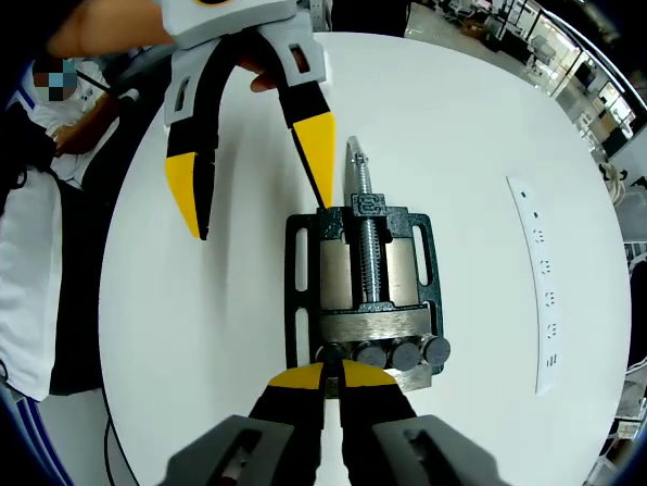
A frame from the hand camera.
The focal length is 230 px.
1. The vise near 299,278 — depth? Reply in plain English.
That's 7.8 inches.
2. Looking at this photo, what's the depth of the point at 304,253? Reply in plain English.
I'd say 8.1 inches.
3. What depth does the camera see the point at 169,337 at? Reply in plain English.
7.2 inches, roughly.
